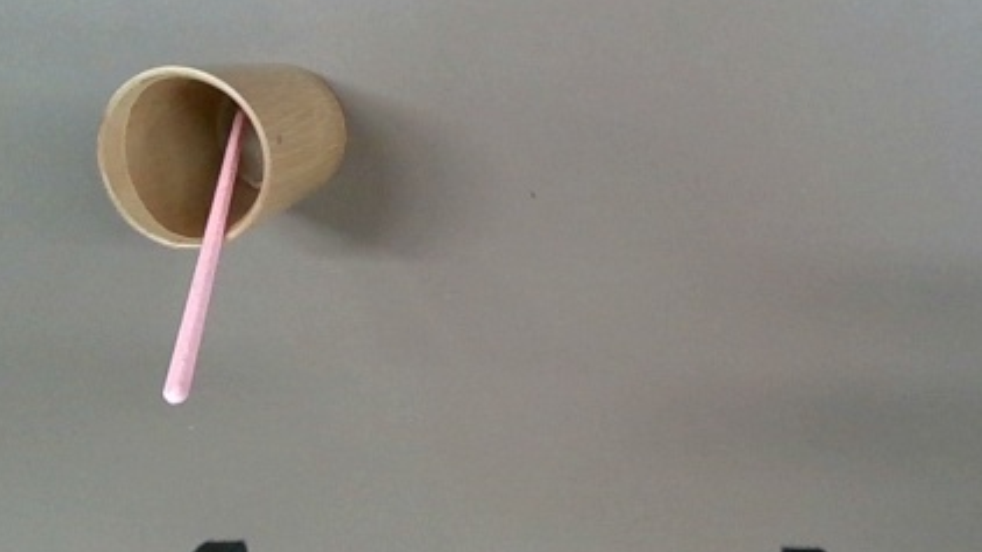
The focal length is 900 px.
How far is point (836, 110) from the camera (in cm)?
52.0
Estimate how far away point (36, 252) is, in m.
0.54
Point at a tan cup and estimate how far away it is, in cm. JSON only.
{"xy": [166, 126], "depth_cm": 44.9}
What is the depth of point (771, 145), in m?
0.53
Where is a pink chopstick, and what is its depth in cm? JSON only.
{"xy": [191, 329], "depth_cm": 36.6}
